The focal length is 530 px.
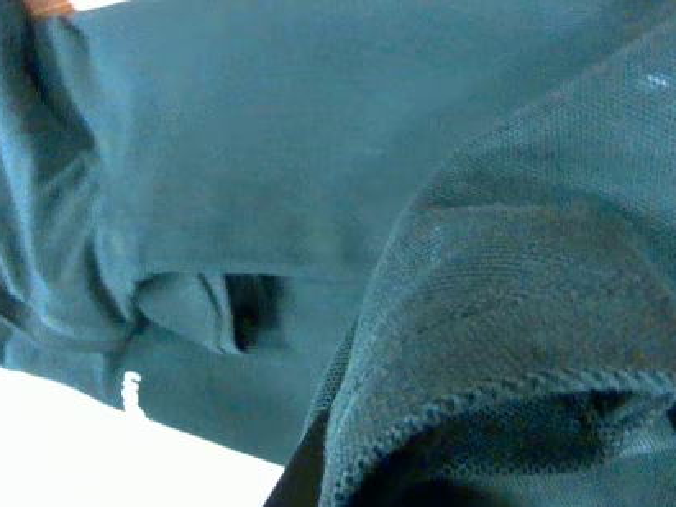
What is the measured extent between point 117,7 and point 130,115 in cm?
5.2

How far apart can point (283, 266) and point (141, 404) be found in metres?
0.125

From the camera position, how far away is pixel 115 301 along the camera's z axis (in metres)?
0.246

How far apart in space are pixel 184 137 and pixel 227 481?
0.541 ft

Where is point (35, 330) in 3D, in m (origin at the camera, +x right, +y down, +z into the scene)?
(-0.157, 0.040, 0.282)

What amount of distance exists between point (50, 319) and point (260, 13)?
175 millimetres

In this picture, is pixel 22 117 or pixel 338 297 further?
pixel 22 117

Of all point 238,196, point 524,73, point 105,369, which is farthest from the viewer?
point 105,369

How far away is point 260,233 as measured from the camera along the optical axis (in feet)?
0.668

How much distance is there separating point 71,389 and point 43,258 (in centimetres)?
10.8

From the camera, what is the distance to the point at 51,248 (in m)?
0.249

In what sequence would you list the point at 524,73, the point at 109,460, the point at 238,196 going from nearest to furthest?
the point at 524,73 < the point at 238,196 < the point at 109,460

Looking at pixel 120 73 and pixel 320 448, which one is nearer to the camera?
pixel 320 448

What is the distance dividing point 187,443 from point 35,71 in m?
0.201

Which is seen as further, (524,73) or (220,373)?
(220,373)

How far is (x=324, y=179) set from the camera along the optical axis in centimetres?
19.4

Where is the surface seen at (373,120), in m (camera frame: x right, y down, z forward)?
(0.012, -0.046, 0.182)

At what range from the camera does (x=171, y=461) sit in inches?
11.15

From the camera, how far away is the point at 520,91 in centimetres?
15.6

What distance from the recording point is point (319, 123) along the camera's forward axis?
7.54 inches

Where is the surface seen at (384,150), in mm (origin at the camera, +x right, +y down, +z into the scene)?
(16, -36, 182)

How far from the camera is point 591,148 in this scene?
0.444ft

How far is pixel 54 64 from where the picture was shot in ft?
0.855
